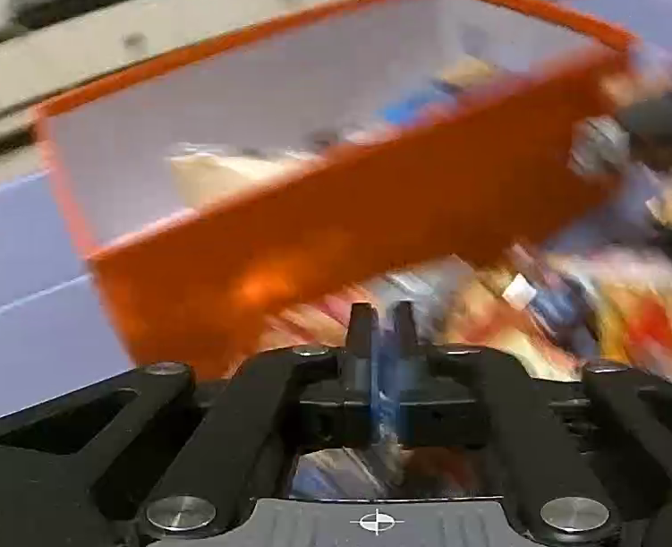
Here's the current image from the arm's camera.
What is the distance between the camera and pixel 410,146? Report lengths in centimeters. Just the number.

25.7

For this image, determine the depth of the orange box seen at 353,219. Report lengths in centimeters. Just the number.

26.0

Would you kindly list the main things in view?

A box, blurry colourful items, and a black gripper

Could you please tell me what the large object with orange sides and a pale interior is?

An open box

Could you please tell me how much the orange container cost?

Sorry, I can't tell its price from the photo.

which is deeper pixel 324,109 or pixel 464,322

pixel 324,109

